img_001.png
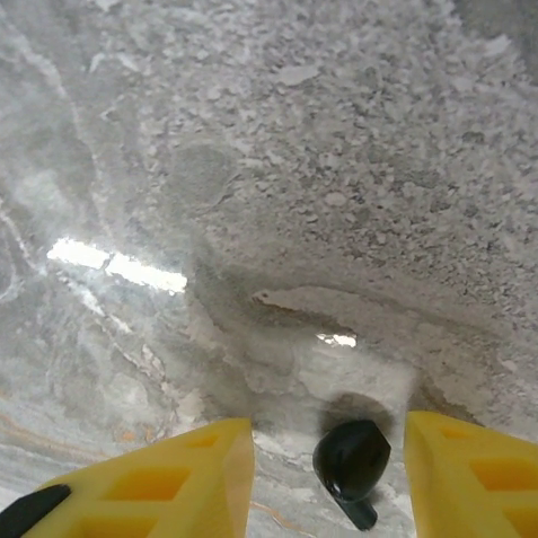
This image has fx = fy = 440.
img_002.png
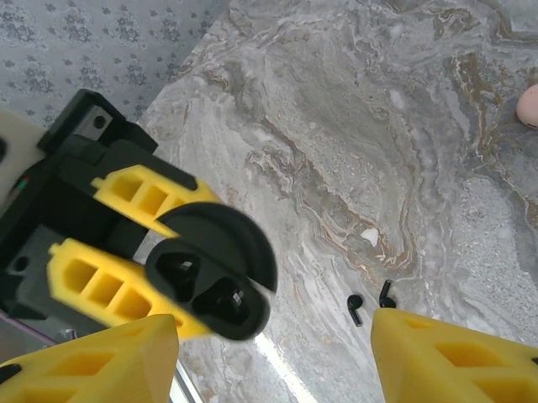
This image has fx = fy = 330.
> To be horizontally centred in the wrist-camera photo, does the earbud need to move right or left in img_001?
Left.
